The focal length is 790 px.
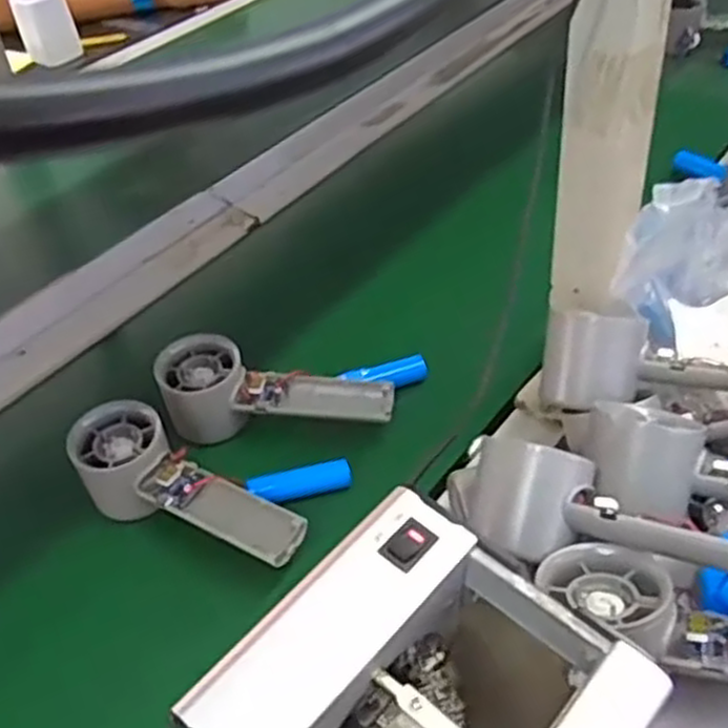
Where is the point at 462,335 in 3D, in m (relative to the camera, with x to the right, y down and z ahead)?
(0.075, -0.022, 0.602)

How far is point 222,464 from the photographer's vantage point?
0.538 meters

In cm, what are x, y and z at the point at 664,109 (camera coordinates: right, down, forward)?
(35.0, -29.7, 92.2)

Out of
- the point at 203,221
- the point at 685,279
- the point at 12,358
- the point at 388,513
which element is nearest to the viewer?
the point at 388,513

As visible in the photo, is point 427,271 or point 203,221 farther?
point 203,221

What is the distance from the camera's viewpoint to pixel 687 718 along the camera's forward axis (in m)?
0.352

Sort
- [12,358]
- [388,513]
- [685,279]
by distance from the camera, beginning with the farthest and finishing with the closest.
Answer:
[12,358], [685,279], [388,513]

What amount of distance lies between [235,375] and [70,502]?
5.70 inches

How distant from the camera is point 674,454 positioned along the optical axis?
397 millimetres

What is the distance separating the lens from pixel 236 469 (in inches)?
21.22

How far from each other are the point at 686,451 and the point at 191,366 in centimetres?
31.5

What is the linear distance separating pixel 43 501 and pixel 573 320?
37.3cm

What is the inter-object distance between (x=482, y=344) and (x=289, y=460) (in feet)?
0.550

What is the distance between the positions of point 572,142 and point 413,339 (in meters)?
0.218

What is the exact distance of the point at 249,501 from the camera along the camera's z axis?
477 mm

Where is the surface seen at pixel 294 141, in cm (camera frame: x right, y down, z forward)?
(-7.4, -23.9, 84.6)

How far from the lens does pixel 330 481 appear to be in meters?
0.509

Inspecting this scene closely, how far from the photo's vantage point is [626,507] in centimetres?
39.7

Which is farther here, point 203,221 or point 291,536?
point 203,221

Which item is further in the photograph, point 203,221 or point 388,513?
point 203,221

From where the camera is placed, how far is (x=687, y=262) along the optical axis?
1.684 ft

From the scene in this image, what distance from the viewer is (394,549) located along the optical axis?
306 mm

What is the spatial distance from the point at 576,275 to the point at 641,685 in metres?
0.289
